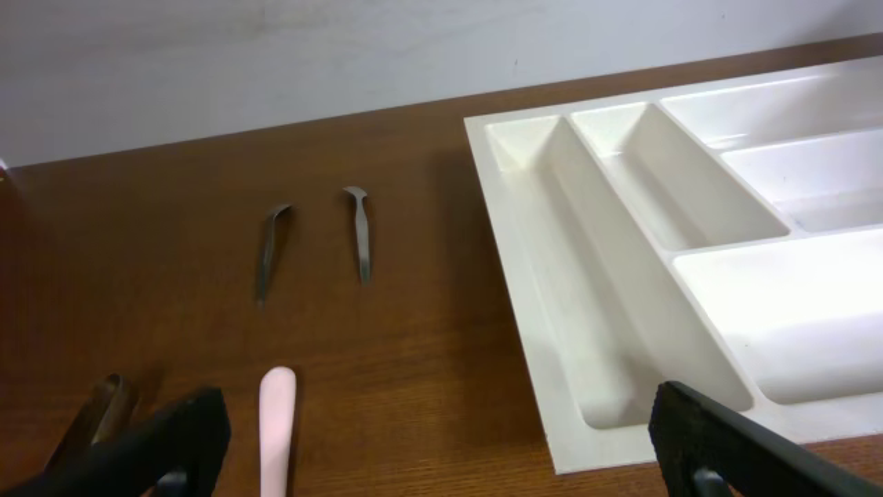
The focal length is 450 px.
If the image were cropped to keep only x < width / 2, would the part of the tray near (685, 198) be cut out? yes
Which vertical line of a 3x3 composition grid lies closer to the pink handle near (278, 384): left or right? left
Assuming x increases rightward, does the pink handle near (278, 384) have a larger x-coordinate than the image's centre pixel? no
